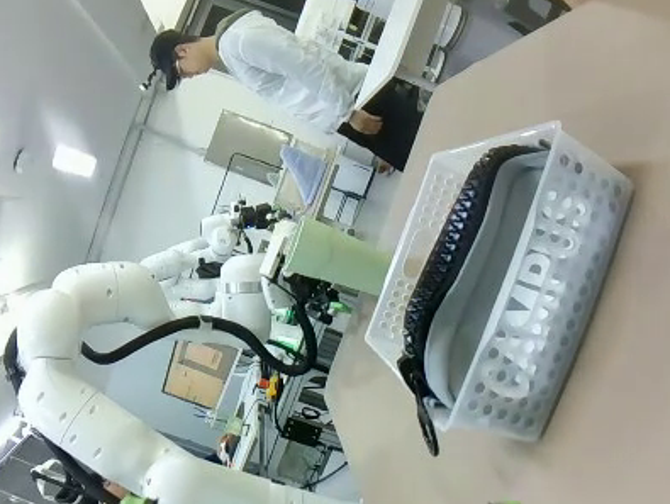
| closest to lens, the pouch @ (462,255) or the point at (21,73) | The pouch @ (462,255). |
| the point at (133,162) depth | 5.14 m. |
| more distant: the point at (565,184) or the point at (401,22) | The point at (401,22). |
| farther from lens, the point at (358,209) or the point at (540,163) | The point at (358,209). |
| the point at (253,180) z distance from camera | 5.28 m. |
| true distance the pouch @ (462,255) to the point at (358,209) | 4.23 m. |
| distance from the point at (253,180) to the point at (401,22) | 3.60 m. |
